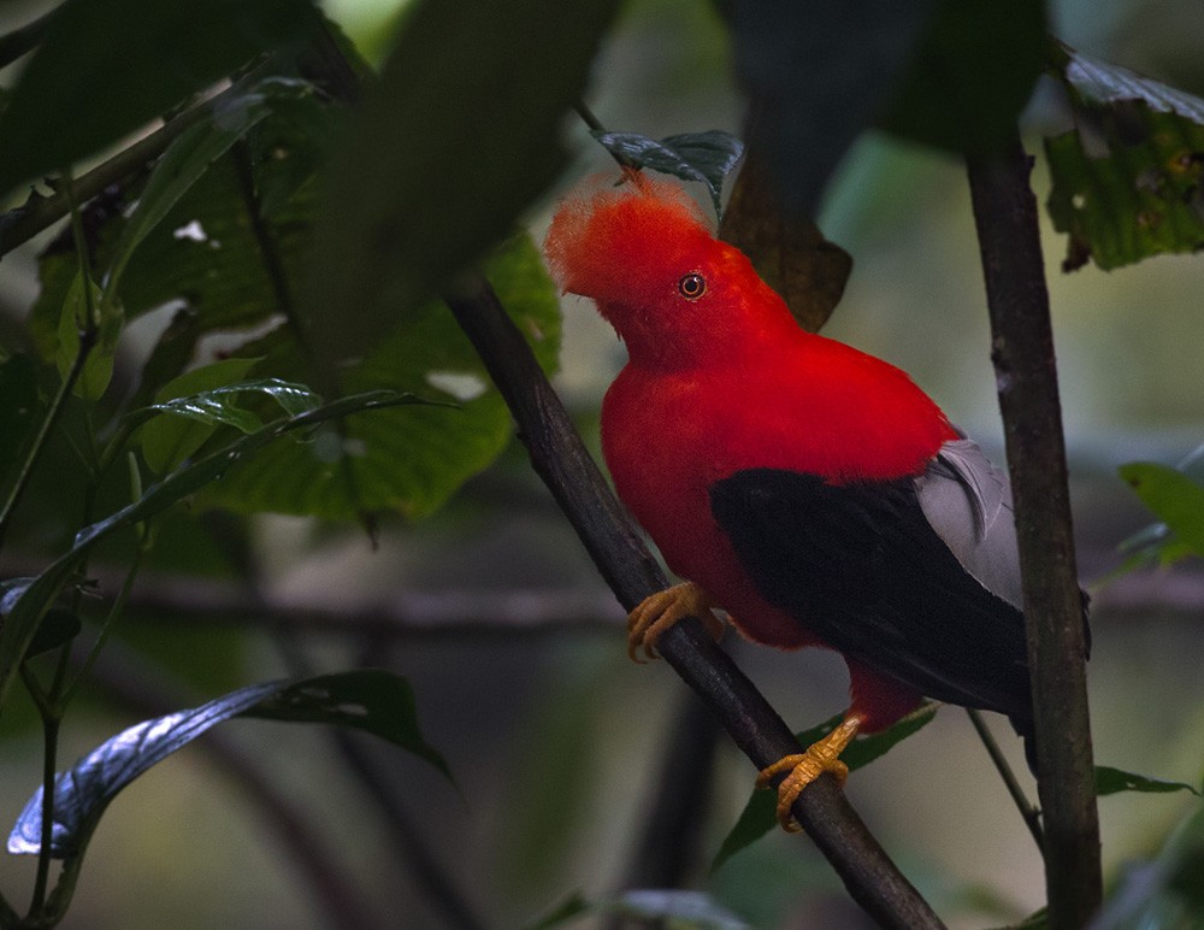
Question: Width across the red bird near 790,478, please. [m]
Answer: 0.141 m

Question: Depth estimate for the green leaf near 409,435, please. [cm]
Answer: 84.8 cm

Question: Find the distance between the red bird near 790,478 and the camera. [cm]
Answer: 73.3 cm

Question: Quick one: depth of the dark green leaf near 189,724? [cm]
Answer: 65.8 cm

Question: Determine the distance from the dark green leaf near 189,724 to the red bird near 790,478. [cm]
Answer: 24.1 cm

